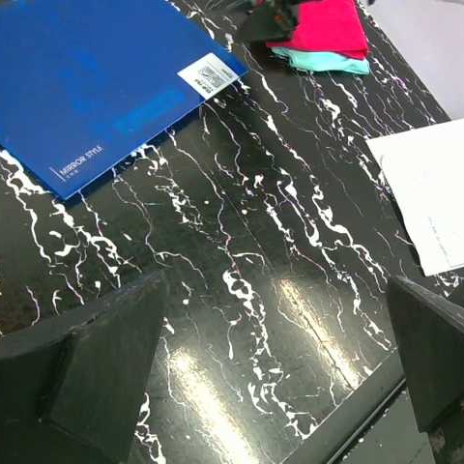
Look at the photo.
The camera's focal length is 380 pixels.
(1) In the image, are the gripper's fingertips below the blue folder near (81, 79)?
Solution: yes
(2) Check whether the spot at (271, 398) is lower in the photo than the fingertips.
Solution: yes
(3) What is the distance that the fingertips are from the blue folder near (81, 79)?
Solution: roughly 446 mm
